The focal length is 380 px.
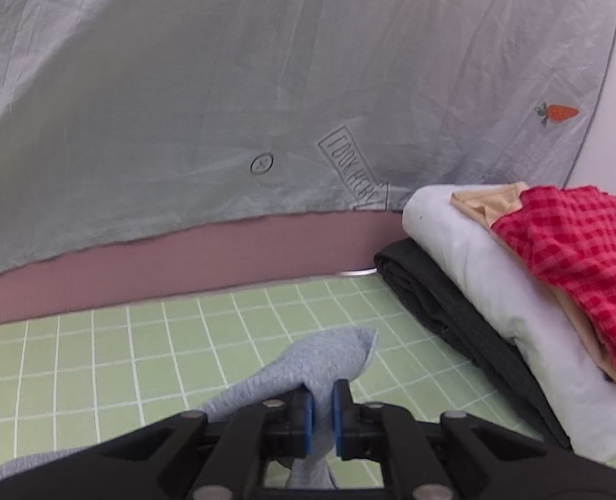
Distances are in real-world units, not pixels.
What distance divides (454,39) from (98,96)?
0.371 metres

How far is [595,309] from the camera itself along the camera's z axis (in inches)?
8.12

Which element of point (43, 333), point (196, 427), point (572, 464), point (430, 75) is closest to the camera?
point (572, 464)

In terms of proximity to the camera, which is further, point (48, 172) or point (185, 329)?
point (185, 329)

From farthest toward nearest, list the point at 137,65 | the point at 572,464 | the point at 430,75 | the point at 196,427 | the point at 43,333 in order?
1. the point at 430,75
2. the point at 43,333
3. the point at 137,65
4. the point at 196,427
5. the point at 572,464

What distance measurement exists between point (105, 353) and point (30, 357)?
8.0 centimetres

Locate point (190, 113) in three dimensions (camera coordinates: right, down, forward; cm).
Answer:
(-10.7, -12.6, 31.7)

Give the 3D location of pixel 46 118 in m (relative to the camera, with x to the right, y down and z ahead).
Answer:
(-0.215, -0.115, 0.242)

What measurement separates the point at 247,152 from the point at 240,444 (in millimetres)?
332

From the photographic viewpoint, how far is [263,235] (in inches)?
16.52

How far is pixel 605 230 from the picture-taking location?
24.7cm

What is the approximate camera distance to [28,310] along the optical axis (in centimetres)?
30.3

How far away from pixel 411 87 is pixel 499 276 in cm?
23.1

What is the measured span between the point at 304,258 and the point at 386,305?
0.366 ft

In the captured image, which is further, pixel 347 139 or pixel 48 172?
pixel 347 139

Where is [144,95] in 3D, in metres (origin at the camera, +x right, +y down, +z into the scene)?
(-0.140, -0.136, 0.284)

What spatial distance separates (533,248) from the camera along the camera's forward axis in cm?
25.3

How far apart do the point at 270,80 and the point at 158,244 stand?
0.641 feet

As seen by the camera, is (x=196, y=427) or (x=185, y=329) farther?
(x=185, y=329)

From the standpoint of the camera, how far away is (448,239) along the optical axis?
0.371 meters

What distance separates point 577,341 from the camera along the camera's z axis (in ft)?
0.807

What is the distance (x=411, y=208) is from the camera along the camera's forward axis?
0.419m

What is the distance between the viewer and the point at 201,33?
0.268 metres
